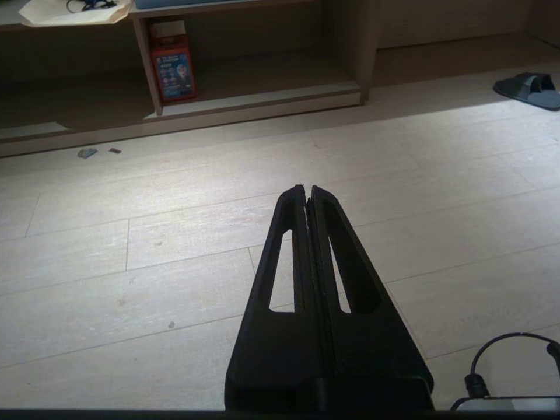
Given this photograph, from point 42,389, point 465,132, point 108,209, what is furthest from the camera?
point 465,132

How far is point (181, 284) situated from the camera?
91.6 centimetres

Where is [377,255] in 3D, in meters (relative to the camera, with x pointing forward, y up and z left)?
(0.970, -0.114, -0.250)

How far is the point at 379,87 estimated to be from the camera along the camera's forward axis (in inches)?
65.89

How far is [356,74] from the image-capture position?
5.018 feet

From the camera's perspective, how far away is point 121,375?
0.76 metres

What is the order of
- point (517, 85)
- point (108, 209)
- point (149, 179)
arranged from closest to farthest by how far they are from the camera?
point (108, 209) < point (149, 179) < point (517, 85)

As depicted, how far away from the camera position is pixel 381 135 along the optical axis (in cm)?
139.2

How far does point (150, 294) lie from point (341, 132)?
887mm

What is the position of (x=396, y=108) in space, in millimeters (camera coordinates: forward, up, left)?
(1536, 408, -469)

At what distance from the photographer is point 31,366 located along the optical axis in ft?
2.53

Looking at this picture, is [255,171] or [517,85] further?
[517,85]

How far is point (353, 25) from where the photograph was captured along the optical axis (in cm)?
147.4

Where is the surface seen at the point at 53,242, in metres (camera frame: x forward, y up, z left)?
(1.025, -0.088, 0.618)

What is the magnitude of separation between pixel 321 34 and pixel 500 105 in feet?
2.79

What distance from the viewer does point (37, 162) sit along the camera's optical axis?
4.250ft

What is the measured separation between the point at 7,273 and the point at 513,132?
1.67 m

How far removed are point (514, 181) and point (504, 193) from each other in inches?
3.14

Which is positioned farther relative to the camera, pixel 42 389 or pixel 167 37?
pixel 167 37

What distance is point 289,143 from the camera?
136.2cm

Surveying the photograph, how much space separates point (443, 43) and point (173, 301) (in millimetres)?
1942

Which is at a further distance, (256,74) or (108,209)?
(256,74)

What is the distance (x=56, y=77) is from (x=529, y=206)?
6.036 ft
